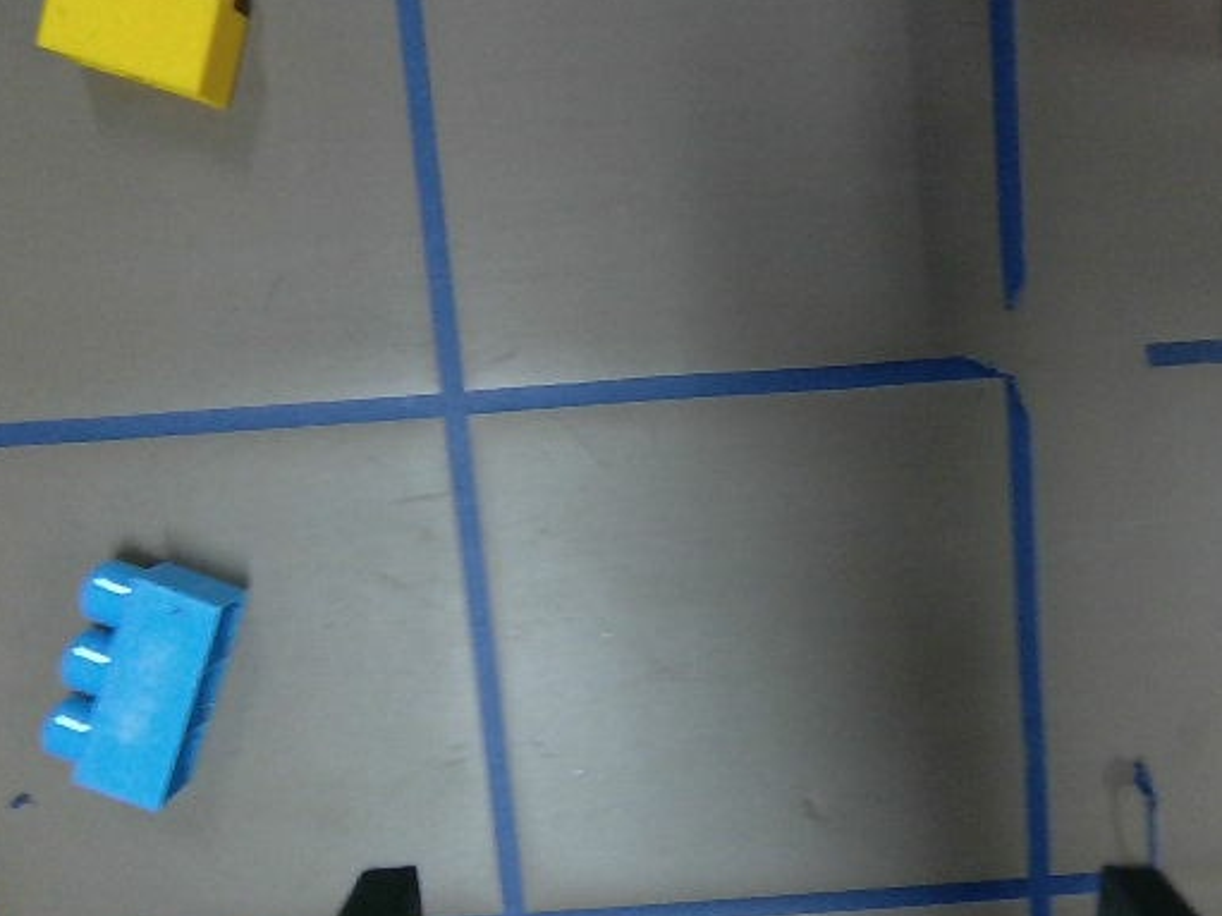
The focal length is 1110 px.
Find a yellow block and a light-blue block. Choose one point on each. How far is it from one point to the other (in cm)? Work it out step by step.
Yellow block: at (151, 22), depth ≈ 41.8 cm
Light-blue block: at (144, 668), depth ≈ 45.2 cm
Difference in the image plane ≈ 25.1 cm
Depth difference = 45.2 − 41.8 = 3.4 cm
Distance = √(difference in the image plane² + depth difference²) = √(25.1² + 3.4²) = 25.3 cm
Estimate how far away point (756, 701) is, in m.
0.49
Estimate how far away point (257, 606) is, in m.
0.48
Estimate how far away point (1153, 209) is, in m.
0.46
